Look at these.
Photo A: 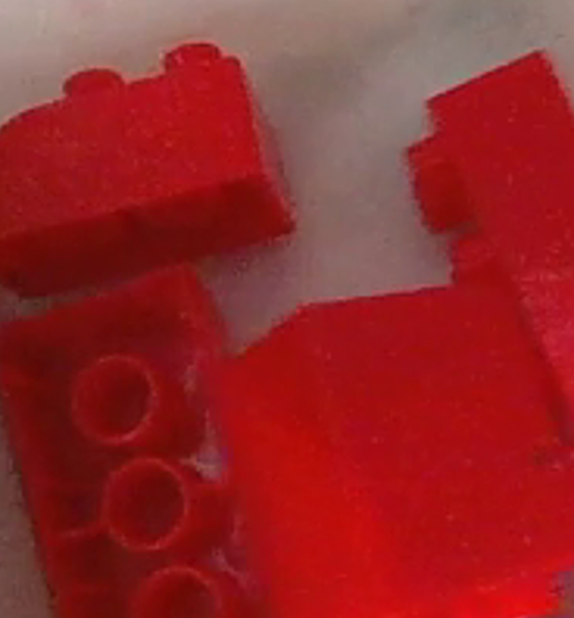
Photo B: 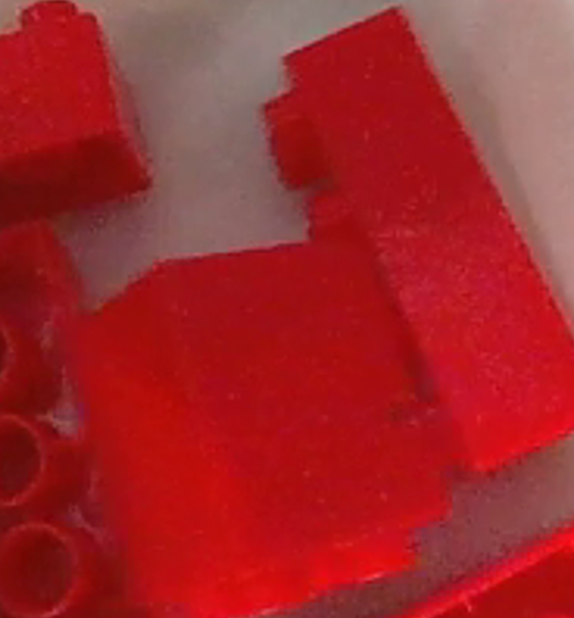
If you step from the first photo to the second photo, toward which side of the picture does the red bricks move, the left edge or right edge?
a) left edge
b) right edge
a

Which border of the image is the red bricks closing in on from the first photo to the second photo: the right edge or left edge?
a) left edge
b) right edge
a

